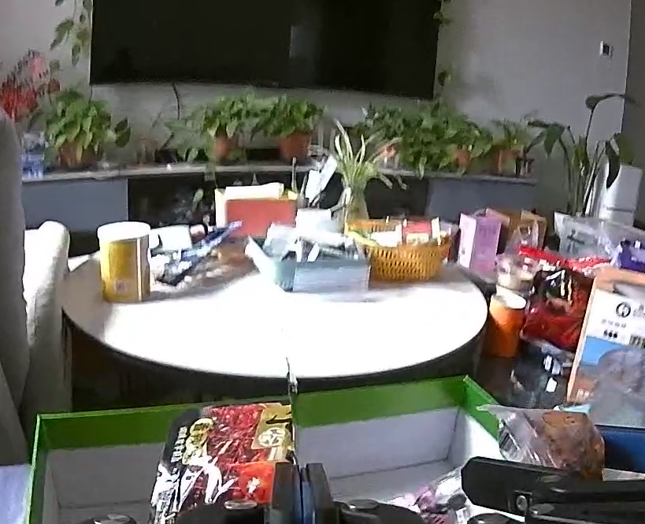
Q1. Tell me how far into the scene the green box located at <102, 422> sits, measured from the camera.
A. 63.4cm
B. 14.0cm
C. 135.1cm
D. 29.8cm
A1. D

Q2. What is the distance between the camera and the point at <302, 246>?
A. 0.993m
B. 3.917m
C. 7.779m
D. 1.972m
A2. A

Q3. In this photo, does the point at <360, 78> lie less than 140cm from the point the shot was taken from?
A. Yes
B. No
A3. B

